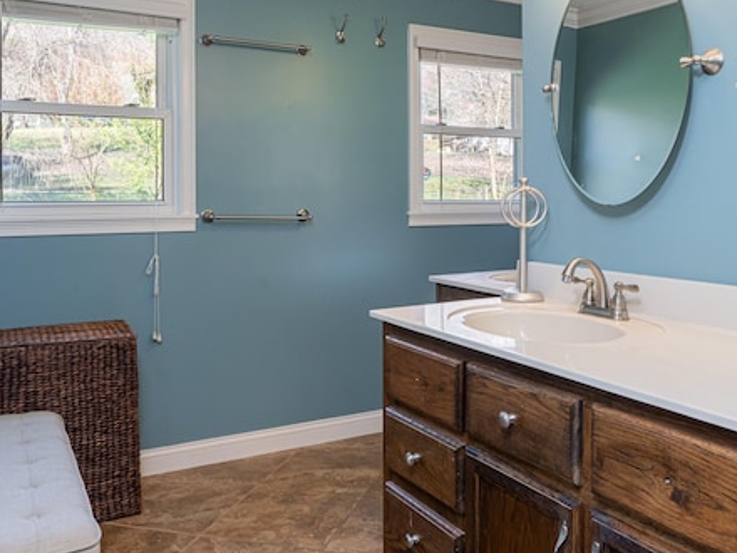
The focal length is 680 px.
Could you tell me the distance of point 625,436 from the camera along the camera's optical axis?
1055mm

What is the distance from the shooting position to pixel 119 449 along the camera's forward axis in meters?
2.77

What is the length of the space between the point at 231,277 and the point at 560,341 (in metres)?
1.95

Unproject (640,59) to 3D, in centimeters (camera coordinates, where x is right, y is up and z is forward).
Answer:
(72, 57, 172)

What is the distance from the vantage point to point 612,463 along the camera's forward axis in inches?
42.8

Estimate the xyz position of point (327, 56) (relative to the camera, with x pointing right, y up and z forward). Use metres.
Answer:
(-0.20, 1.12, 3.43)

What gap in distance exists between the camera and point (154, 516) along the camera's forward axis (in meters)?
2.77

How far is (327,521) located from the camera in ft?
8.73

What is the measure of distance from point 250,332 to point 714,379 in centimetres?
257

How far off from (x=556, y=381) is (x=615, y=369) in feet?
0.38

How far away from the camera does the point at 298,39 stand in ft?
11.0

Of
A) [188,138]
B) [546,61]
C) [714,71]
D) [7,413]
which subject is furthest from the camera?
[188,138]

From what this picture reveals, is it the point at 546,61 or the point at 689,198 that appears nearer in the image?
the point at 689,198

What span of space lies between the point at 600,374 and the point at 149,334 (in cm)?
247

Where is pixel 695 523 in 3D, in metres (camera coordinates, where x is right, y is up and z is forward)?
(0.46, -0.35, 0.93)

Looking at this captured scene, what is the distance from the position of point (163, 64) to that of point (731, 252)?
261 centimetres

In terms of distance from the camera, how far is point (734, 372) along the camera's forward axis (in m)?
1.09

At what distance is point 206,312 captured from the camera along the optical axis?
3262 millimetres

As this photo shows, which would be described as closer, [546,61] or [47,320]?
[546,61]

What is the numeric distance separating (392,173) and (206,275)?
1.11 meters

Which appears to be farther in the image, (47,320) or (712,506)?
(47,320)

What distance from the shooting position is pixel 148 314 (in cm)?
315

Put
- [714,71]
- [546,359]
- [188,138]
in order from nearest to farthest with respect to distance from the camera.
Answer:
[546,359]
[714,71]
[188,138]
